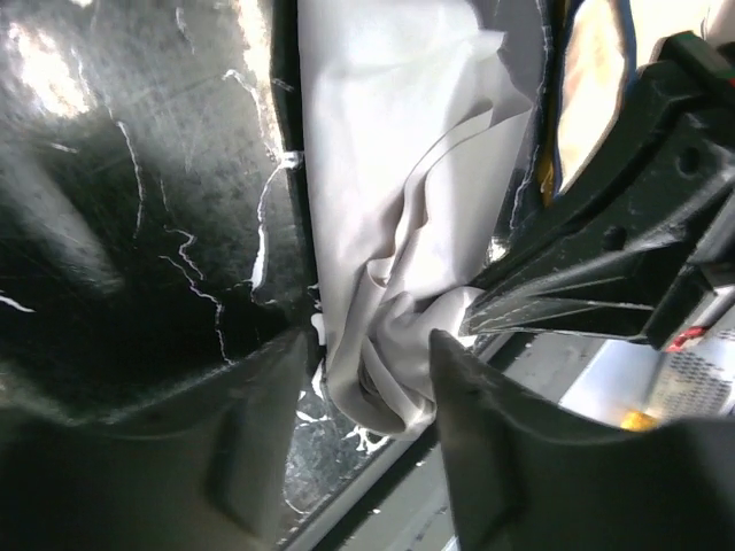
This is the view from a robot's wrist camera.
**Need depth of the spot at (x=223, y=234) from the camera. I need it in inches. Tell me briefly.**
The spot at (x=223, y=234) lies at roughly 4.7 inches from the camera.

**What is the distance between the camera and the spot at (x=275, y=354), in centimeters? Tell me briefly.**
The spot at (x=275, y=354) has a depth from the camera of 11.4 centimeters.

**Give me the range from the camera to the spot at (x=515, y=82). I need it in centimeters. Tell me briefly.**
The depth of the spot at (x=515, y=82) is 18.8 centimeters.

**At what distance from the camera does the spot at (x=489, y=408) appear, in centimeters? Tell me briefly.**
The spot at (x=489, y=408) appears at a camera distance of 8.1 centimeters.

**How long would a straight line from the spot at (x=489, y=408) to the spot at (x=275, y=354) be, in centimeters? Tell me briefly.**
A string stretched from the spot at (x=489, y=408) to the spot at (x=275, y=354) would measure 5.6 centimeters.

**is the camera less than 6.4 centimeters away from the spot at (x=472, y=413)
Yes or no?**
No

